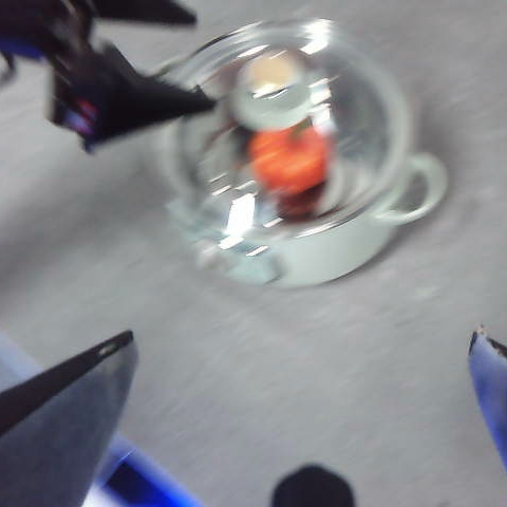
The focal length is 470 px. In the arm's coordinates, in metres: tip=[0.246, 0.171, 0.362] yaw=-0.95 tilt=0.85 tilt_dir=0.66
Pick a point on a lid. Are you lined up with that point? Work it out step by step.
Lid: pixel (300, 147)
Going straight down, the gripper lands at: (316, 450)
Error right in the image: about -0.013 m
Error up in the image: about 0.257 m
Image right, in the arm's axes = (cos(yaw), sin(yaw)) = (cos(-0.95), sin(-0.95)) = (0.582, -0.813)
Image up, in the arm's axes = (-sin(yaw), cos(yaw)) = (0.813, 0.582)
Move = error right * image right + error up * image up = -0.013 * (0.582, -0.813) + 0.257 * (0.813, 0.582) = (0.201, 0.160) m
Target = tip + move = (0.246, 0.171) + (0.201, 0.160) = (0.447, 0.331) m
Distance to move = sqrt(0.201^2 + 0.160^2) = 0.257 m
Lined up (within 0.02 m)? 0.257 >= 0.02, so no
